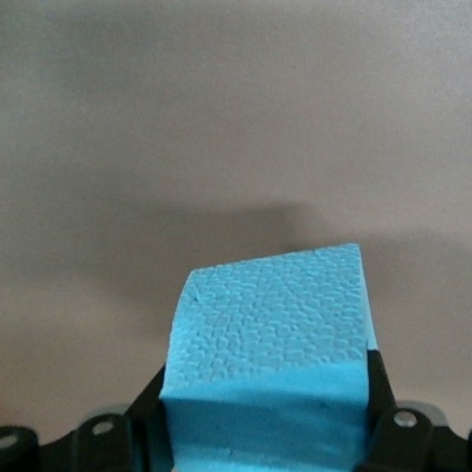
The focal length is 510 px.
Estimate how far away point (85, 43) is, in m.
0.20
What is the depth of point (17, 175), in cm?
22.2
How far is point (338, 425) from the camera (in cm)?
12.4
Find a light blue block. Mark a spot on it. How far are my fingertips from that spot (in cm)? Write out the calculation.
Where the fingertips would meet: pixel (275, 372), depth ~ 16.4 cm
Light blue block: pixel (266, 394), depth ~ 12.2 cm
Ahead = object depth - fingertip depth = 12.2 - 16.4 = -4.2 cm
Right of the fingertips ~ 0.1 cm
Down from the fingertips ~ -1.0 cm
Straight-line distance = sqrt(ahead**2 + right**2 + down**2) = sqrt((-4.2)**2 + 0.1**2 + (-1.0)**2) = 4.3 cm
